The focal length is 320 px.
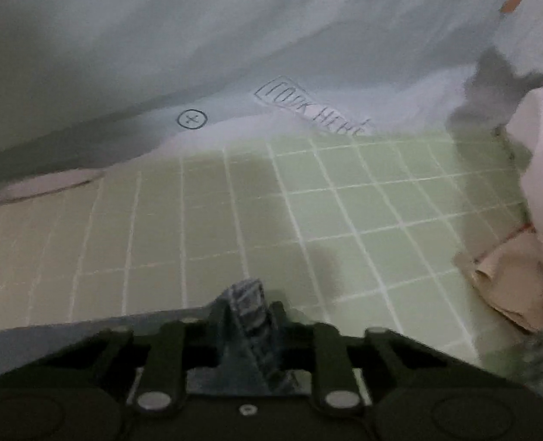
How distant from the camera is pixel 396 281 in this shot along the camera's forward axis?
0.585 ft

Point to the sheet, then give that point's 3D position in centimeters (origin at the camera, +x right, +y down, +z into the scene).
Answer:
(287, 210), at (1.1, -0.7, 22.2)

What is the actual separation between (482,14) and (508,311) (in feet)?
1.079

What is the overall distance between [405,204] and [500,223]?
0.285 ft

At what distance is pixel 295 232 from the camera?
0.681ft

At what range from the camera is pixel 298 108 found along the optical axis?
0.298 metres

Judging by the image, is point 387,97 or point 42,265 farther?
point 387,97

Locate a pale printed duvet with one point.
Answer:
(201,16)

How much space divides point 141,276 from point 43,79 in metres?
0.182

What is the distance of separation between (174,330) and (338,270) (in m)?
0.122

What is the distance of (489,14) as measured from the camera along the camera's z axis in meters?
0.254

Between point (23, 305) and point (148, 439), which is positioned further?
point (23, 305)

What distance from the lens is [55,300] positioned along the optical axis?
0.170 m

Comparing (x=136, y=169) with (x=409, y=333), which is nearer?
(x=409, y=333)

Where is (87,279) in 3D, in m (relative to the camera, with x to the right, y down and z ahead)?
(-0.120, 0.038, 0.182)

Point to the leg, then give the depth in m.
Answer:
(29,339), 0.134 m

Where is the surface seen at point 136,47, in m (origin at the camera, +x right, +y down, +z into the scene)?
(-0.103, -0.136, 0.208)

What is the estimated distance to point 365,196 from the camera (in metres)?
0.232

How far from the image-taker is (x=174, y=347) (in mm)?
75

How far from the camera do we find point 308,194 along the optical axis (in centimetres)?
23.5
